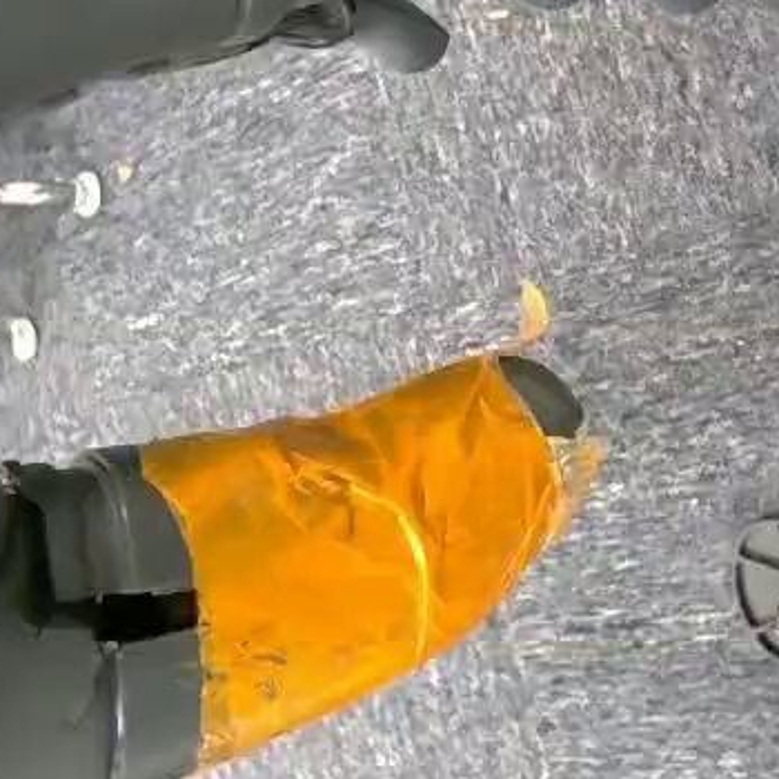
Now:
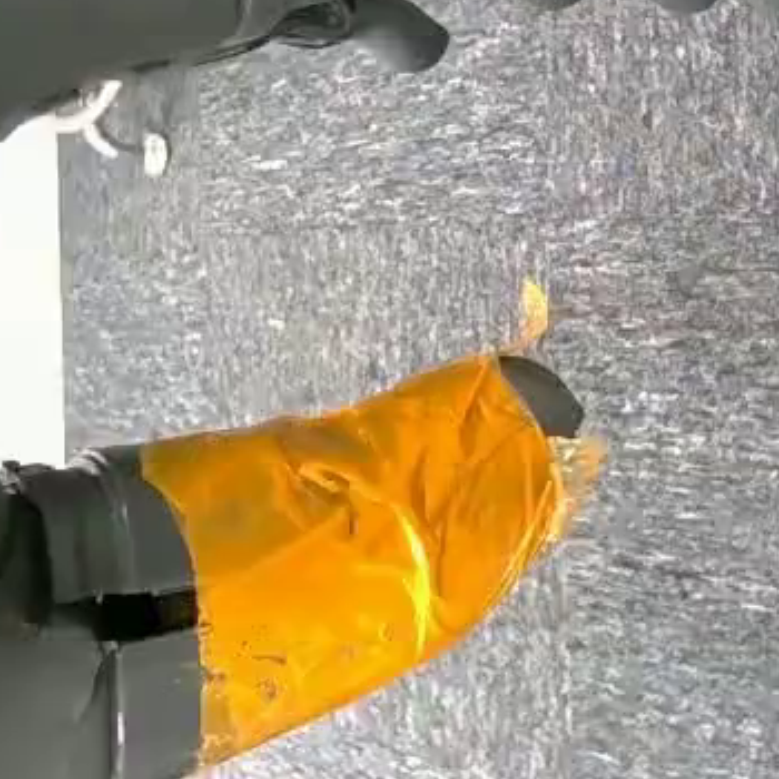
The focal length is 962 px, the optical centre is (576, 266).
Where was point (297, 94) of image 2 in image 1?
[160, 246]
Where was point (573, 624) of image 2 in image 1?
[538, 706]
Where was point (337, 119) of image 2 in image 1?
[205, 261]
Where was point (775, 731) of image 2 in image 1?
[755, 755]
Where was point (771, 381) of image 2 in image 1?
[671, 414]
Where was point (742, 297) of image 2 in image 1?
[627, 341]
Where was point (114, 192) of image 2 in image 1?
out of view
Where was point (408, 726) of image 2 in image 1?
out of view
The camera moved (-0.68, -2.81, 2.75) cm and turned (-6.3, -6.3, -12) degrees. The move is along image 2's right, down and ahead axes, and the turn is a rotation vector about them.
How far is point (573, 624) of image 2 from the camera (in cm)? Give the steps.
In image 1: (538, 706)
Lens distortion: small
Without the rotation = (538, 706) rotated by (6.3, 6.3, 12) degrees = (567, 578)
Parallax in y = 578 - 624 = -46 px
Pixels from centre = 578 - 266 = 312 px
Depth = (focal length · move down - pixels from centre · move ahead) / parallax = (962 · (-2.81) - 312 · 2.75) / (-46) = (-2703.22 - 858) / (-46) = -3561.22 / (-46) = 77.4 cm
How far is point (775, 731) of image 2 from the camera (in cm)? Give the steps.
In image 1: (755, 755)
Lens distortion: small
Without the rotation = (755, 755) rotated by (6.3, 6.3, 12) degrees = (762, 673)
Parallax in y = 673 - 731 = -58 px
Pixels from centre = 673 - 266 = 407 px
Depth = (focal length · move down - pixels from centre · move ahead) / parallax = (962 · (-2.81) - 407 · 2.75) / (-58) = (-2703.22 - 1119.25) / (-58) = -3822.47 / (-58) = 65.9 cm
